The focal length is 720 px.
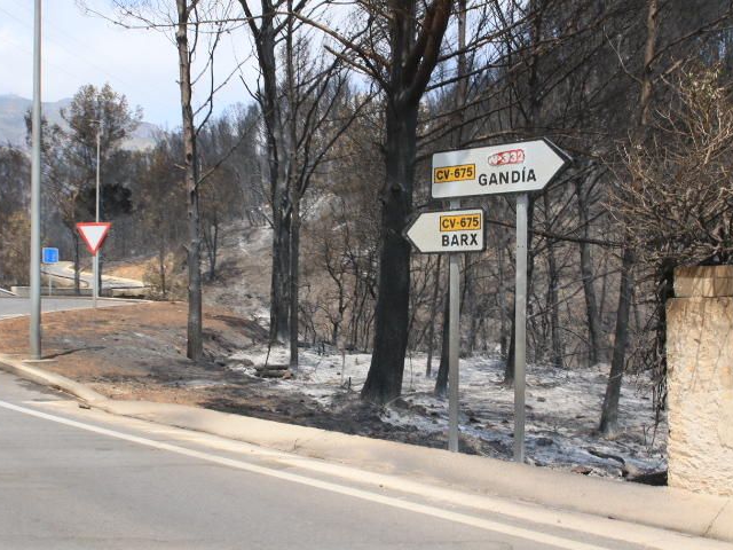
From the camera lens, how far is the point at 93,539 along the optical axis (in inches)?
177

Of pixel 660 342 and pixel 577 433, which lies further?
pixel 577 433

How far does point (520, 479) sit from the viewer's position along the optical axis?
5.88 meters

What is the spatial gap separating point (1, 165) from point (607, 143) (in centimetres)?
6839

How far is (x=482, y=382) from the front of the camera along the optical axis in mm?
20480

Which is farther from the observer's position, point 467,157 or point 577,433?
point 577,433

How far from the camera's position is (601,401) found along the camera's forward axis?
60.1 ft

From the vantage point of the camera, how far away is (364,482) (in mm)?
6082

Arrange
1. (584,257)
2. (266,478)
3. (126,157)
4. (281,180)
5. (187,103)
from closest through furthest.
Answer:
(266,478) → (187,103) → (281,180) → (584,257) → (126,157)

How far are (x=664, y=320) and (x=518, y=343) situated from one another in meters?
1.19

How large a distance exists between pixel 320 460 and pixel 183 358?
11.1 meters

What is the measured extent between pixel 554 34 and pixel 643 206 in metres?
10.4

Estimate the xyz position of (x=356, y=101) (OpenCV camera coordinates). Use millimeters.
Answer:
(-329, -5845, 24342)

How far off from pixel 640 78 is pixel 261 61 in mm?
9965

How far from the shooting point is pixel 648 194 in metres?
5.60

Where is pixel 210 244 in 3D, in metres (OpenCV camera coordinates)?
(-12.82, -2.49, 59.15)

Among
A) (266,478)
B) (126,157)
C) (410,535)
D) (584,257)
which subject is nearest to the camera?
(410,535)

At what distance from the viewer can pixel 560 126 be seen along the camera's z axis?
53.5 feet

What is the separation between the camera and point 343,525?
4.88 metres

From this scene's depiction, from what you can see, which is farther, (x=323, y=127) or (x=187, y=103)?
(x=323, y=127)

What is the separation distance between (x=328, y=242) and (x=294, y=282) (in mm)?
12951

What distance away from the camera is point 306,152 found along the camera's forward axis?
24.3 metres

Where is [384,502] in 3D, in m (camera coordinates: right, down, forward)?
(0.13, 1.72, 5.47)
